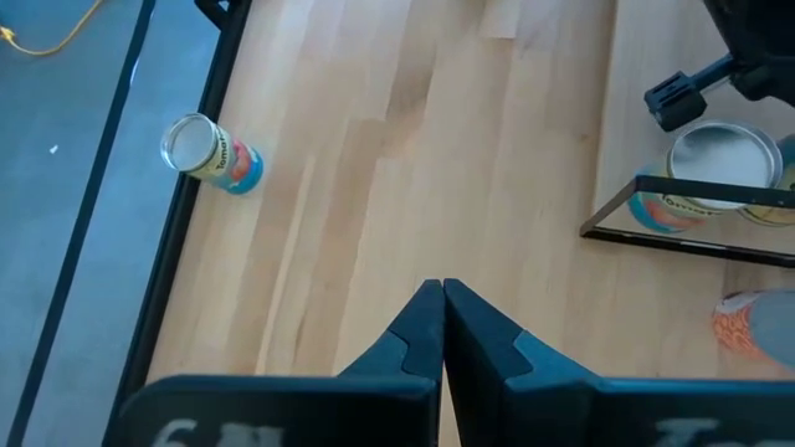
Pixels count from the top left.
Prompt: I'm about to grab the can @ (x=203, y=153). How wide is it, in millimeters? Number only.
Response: 61

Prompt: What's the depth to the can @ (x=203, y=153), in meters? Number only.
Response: 0.439

